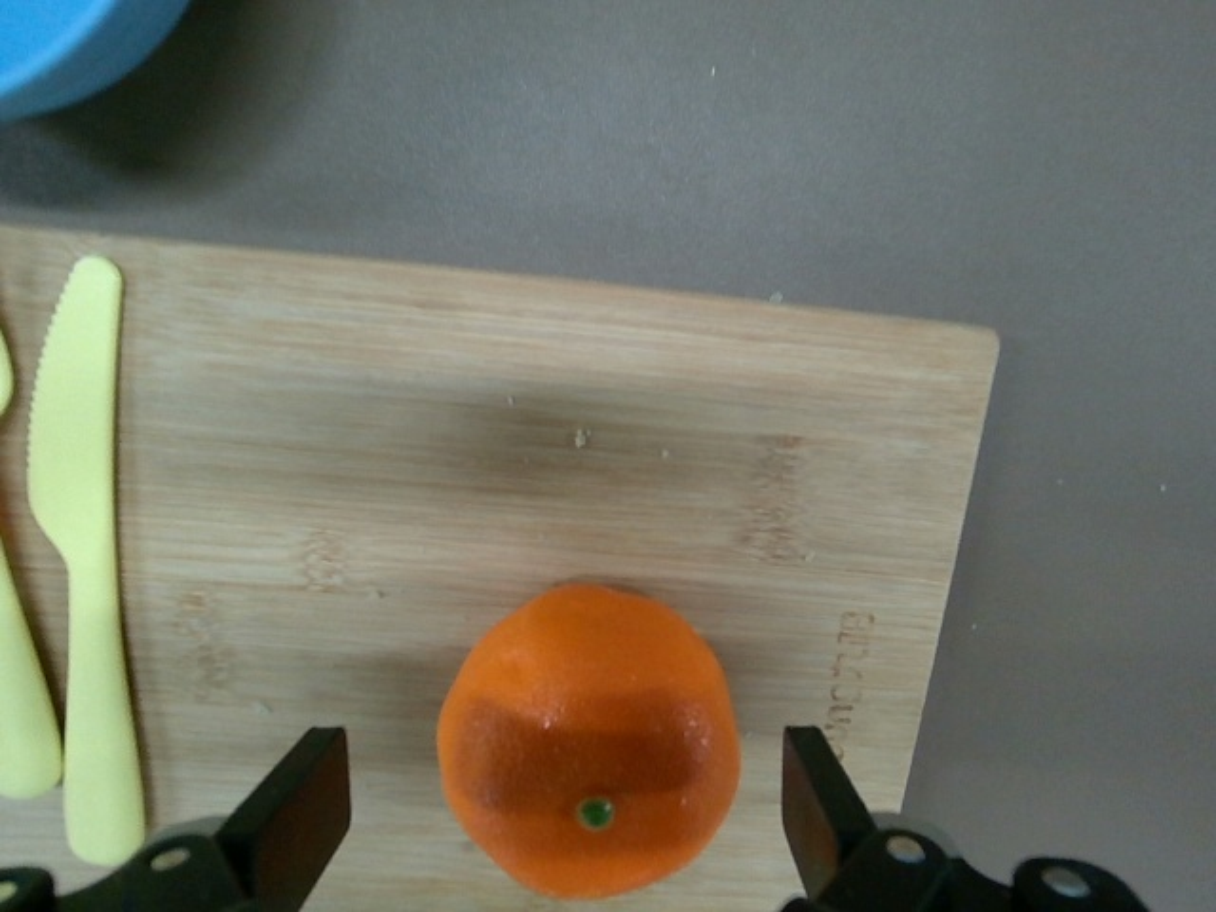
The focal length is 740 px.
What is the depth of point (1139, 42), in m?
0.198
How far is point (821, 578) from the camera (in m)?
0.211
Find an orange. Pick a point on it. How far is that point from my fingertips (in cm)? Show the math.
Where the fingertips would meet: at (567, 742), depth ≈ 16.4 cm
Orange: at (589, 736), depth ≈ 16.0 cm
Forward = object depth - fingertip depth = 16.0 - 16.4 = -0.4 cm
Right of the fingertips ≈ 0.5 cm
Down from the fingertips ≈ -0.3 cm
Straight-line distance = √(forward² + right² + down²) = √((-0.4)² + 0.5² + (-0.3)²) = 0.7 cm
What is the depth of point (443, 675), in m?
0.213
